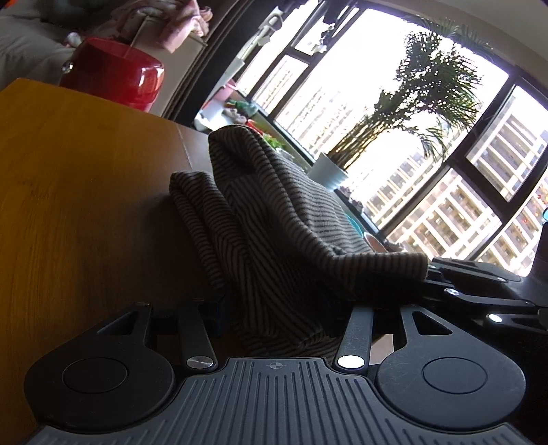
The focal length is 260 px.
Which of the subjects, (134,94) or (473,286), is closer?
(473,286)

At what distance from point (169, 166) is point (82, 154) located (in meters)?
0.096

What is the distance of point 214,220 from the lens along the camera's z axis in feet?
0.545

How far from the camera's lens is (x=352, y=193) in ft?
7.460

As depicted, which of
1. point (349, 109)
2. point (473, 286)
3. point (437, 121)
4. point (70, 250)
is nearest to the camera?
point (70, 250)

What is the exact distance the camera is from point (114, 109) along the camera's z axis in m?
0.255

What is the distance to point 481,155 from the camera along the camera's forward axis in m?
1.466

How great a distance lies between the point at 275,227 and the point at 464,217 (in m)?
2.110

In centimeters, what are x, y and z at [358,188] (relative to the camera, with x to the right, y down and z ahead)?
(76.6, -34.0, 223.9)

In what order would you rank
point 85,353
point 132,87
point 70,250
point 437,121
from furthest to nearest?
point 437,121 → point 132,87 → point 70,250 → point 85,353

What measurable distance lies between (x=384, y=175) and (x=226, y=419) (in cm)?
229.7

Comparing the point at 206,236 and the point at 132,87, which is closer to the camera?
the point at 206,236

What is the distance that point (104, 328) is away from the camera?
0.233 feet

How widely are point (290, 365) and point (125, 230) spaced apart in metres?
0.146

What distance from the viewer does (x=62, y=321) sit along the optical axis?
0.087 m

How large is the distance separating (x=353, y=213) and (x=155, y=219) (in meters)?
2.132

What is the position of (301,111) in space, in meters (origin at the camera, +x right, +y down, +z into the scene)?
(0.316, -1.350, 2.795)

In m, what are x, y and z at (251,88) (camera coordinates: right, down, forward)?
(-0.327, -2.010, 3.374)

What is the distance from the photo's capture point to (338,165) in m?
1.982

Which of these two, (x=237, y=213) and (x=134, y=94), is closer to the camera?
(x=237, y=213)

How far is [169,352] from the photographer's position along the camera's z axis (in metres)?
0.110

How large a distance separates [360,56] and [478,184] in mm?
1825

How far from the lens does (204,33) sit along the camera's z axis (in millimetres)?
753
